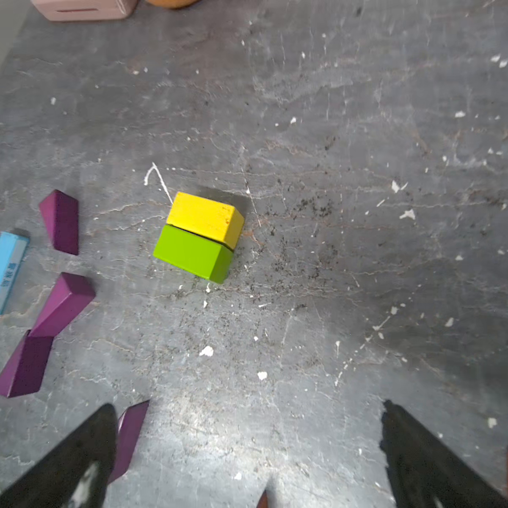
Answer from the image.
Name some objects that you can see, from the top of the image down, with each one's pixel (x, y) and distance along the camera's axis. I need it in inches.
purple triangular block: [59, 211], 11.9 in
yellow block: [216, 221], 9.4 in
green block: [210, 260], 9.2 in
purple triangular block: [70, 294], 10.5 in

